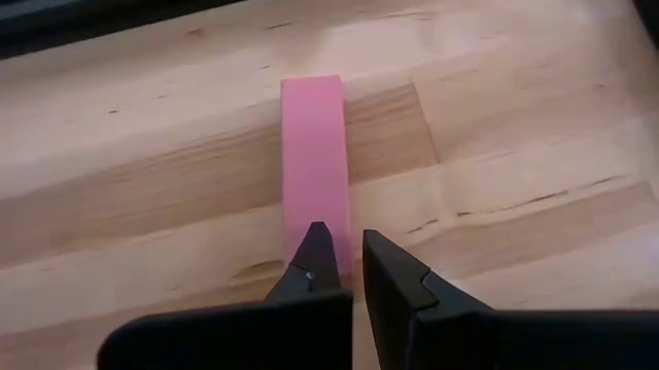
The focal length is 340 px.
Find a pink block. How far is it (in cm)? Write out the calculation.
Location: (313, 154)
Opposite edges: (282, 178), (347, 175)
Apparent size = √((347 − 282)² + (178 − 175)²) = 65 px
Real size ≈ 2.3 cm
Depth = focal length × real size ÷ apparent size = 340 × 2.3 ÷ 65 = 12.0 cm
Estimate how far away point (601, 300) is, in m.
0.118
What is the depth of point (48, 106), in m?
0.146
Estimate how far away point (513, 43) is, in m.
0.140
